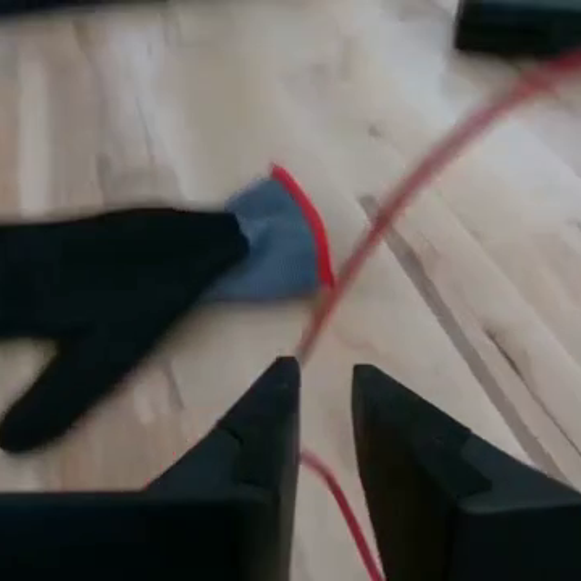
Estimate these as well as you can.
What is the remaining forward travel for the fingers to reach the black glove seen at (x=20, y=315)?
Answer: About 10.9 centimetres
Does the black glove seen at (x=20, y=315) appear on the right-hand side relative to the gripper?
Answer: No
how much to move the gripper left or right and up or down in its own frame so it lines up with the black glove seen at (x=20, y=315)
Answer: Left by 12.1 centimetres, down by 3.1 centimetres
